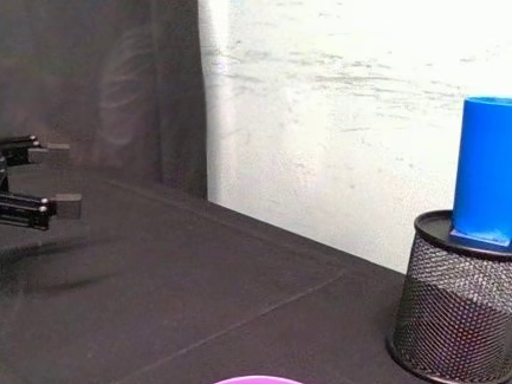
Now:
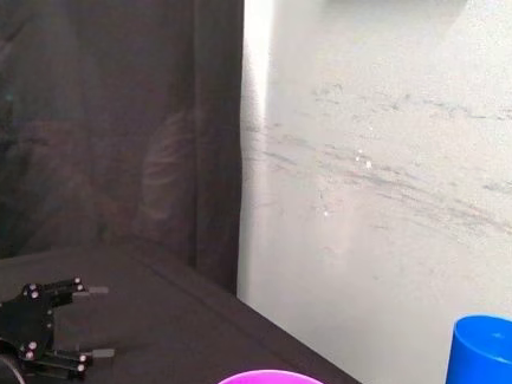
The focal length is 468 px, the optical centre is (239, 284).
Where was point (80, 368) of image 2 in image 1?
[42, 208]
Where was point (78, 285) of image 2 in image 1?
[34, 141]
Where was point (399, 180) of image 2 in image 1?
[371, 73]
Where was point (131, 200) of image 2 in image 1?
[89, 123]
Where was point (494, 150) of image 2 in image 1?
[470, 18]
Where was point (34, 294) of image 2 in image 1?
out of view
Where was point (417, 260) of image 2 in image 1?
[395, 156]
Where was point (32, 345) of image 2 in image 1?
out of view
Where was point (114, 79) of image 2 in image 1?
out of view
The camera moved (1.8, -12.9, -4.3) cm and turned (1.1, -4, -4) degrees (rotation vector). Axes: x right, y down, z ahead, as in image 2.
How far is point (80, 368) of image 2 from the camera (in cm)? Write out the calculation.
Same point in image 1: (42, 208)
Lens distortion: small
With the camera's turn undone = (42, 208) rotated by (-1.1, 4, 4) degrees = (85, 207)
Shift in y = 207 - 368 = -161 px
Pixels from centre = 207 - 284 = -77 px
Depth = (focal length * move down - pixels from centre * move ahead) / shift = (468 * (-12.9) - (-77) * (-4.3)) / (-161) = (-6037.2 - 331.1) / (-161) = -6368.3 / (-161) = 39.6 cm
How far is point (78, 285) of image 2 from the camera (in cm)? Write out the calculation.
Same point in image 1: (34, 141)
Lens distortion: small
With the camera's turn undone = (34, 141) rotated by (-1.1, 4, 4) degrees = (83, 142)
Shift in y = 142 - 285 = -143 px
Pixels from centre = 142 - 284 = -142 px
Depth = (focal length * move down - pixels from centre * move ahead) / shift = (468 * (-12.9) - (-142) * (-4.3)) / (-143) = (-6037.2 - 610.6) / (-143) = -6647.8 / (-143) = 46.5 cm
